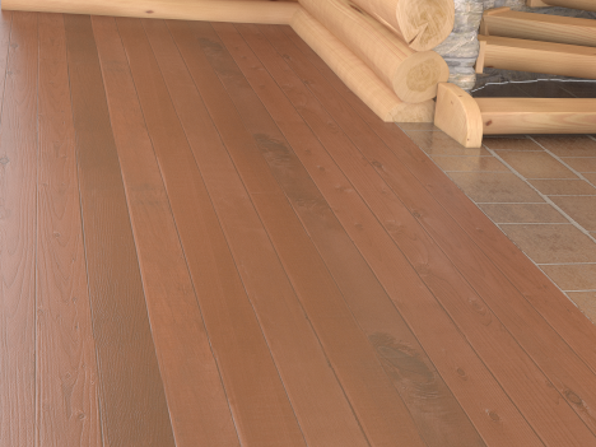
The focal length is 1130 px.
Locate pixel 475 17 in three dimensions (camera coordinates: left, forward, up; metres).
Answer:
(-1.10, 7.02, 1.28)

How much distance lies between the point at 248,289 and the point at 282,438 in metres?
1.14

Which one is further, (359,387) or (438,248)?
(438,248)

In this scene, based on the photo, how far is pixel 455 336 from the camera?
424 centimetres

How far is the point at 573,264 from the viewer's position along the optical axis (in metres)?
5.03

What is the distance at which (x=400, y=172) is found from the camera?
6.15 metres

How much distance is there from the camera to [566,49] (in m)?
7.45

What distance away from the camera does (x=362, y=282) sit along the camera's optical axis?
15.4ft

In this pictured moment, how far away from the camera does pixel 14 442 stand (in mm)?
3403

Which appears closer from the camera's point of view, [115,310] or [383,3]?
[115,310]

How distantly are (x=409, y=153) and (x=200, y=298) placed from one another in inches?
94.7

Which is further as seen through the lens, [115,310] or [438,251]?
[438,251]

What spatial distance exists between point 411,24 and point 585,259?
7.55 ft

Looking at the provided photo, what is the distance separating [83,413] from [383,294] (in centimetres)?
145

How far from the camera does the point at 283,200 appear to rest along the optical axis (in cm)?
558

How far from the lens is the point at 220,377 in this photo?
12.6ft

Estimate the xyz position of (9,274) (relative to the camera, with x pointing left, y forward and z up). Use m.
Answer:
(1.11, 4.55, -0.20)

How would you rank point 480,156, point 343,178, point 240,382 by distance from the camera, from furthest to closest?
point 480,156 > point 343,178 > point 240,382

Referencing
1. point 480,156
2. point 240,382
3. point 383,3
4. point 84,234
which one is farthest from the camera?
point 383,3

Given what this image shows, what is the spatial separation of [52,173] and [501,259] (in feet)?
7.39

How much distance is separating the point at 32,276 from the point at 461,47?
351cm

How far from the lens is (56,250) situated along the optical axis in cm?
481

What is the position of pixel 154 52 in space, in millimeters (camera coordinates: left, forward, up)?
(1025, 8451, 1232)
